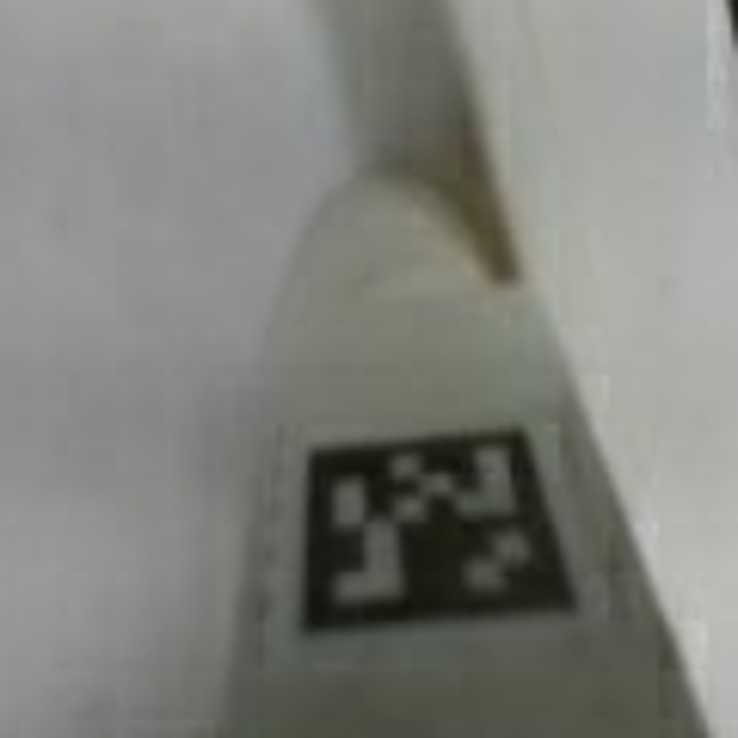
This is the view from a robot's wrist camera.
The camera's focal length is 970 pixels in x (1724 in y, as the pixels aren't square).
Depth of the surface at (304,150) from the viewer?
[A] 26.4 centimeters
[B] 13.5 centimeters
B
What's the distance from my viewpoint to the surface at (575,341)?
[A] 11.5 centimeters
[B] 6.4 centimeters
A
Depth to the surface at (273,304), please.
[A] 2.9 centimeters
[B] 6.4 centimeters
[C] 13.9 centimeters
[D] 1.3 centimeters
C
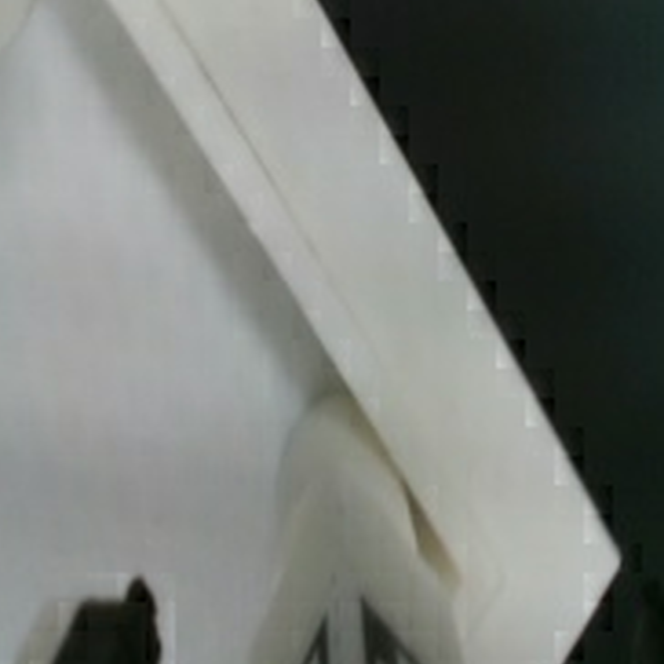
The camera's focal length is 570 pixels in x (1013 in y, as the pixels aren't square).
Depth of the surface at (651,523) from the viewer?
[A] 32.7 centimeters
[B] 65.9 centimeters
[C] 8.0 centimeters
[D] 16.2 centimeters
D
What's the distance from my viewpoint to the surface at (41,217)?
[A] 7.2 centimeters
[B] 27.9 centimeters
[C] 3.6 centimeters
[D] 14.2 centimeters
D
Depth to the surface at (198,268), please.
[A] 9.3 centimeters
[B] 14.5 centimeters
B
